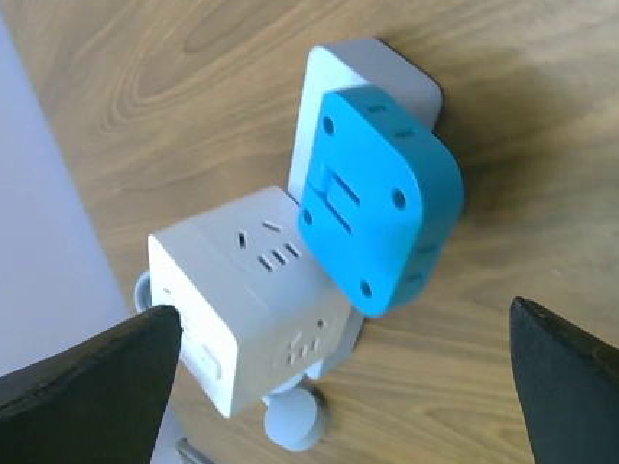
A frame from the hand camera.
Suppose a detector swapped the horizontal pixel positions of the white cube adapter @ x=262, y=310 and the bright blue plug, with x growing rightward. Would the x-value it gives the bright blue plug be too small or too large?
Too small
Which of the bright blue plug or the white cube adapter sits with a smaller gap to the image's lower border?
The white cube adapter
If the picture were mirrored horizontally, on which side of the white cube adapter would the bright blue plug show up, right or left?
Left
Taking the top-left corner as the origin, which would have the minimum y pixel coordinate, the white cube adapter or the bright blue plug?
The bright blue plug
